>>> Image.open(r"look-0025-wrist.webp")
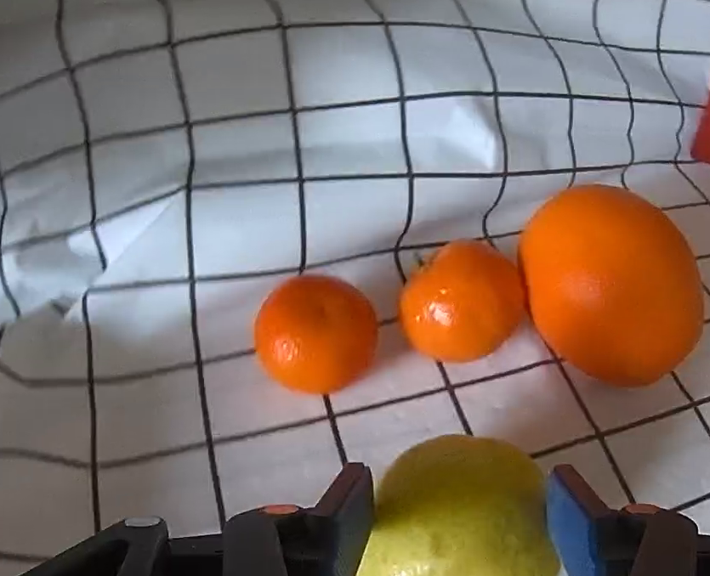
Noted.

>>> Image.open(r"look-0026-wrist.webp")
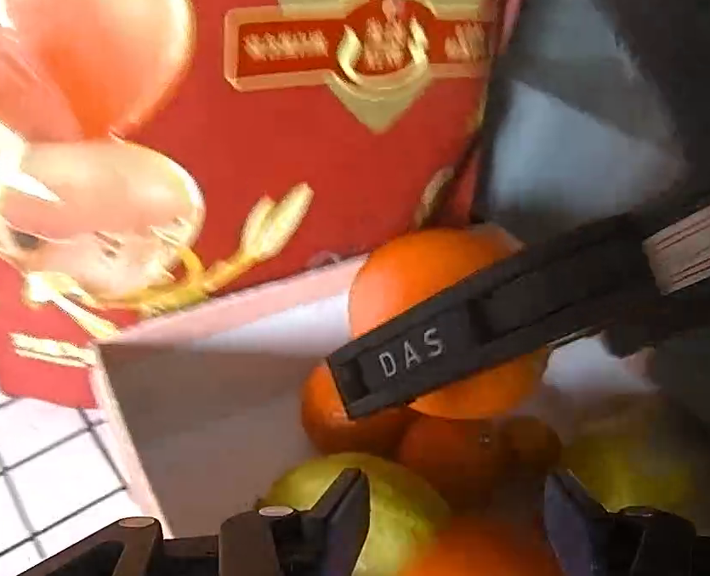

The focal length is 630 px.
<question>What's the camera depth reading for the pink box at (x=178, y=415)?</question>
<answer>25.6 cm</answer>
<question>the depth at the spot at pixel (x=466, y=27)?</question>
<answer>24.3 cm</answer>
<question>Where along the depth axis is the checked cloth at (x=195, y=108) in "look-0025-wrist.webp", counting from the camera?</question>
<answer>26.8 cm</answer>
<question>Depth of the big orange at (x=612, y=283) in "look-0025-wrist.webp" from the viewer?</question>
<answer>20.6 cm</answer>
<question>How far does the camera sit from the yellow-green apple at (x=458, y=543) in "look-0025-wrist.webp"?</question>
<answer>11.7 cm</answer>
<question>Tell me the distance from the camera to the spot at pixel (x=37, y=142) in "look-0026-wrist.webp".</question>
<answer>20.3 cm</answer>
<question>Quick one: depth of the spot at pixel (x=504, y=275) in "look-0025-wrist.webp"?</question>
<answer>22.9 cm</answer>
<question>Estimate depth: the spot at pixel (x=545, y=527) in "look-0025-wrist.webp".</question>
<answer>12.1 cm</answer>
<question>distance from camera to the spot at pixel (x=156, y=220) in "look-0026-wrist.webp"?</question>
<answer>22.8 cm</answer>
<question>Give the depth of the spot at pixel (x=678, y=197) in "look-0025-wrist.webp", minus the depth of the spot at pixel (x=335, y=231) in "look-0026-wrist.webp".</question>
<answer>6.4 cm</answer>
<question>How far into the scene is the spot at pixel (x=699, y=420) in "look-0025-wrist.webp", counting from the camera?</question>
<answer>22.8 cm</answer>
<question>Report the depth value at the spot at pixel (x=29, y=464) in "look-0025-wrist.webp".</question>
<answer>20.7 cm</answer>
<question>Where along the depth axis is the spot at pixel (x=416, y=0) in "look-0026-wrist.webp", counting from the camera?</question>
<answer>22.6 cm</answer>
